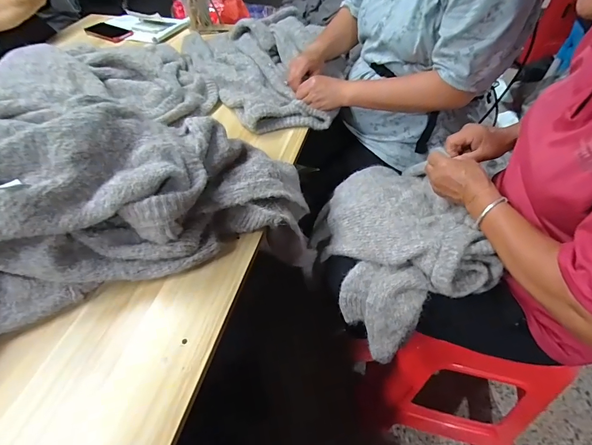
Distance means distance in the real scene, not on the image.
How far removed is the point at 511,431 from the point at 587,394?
39.8cm

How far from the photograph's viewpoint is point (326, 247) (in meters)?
0.690

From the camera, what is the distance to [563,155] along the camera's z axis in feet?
1.433

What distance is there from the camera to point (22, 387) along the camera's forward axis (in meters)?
0.414

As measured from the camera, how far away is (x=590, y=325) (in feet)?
1.220

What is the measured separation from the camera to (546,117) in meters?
0.500

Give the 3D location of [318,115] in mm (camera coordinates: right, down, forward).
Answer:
(50, -237, 763)

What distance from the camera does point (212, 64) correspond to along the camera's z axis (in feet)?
2.906

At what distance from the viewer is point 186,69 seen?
0.912 m

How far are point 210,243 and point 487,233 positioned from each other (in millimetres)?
403

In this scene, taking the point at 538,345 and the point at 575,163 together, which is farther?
the point at 538,345

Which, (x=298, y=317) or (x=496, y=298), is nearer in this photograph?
(x=496, y=298)

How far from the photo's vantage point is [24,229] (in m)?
0.425

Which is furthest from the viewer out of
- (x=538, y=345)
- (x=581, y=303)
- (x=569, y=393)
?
(x=569, y=393)

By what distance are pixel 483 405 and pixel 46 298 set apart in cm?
111.8

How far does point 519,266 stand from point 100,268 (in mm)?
553

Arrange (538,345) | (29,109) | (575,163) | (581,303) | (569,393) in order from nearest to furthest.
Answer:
(581,303), (575,163), (538,345), (29,109), (569,393)

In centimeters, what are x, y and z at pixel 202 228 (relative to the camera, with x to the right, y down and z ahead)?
(-14.0, 0.8, 51.8)

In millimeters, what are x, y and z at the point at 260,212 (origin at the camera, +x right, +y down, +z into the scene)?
(-56, -17, 551)

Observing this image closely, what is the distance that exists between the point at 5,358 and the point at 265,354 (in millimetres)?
634

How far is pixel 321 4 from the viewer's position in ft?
6.563

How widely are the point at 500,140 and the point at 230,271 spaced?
0.495 metres

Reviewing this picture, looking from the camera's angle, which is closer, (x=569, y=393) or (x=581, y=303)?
(x=581, y=303)
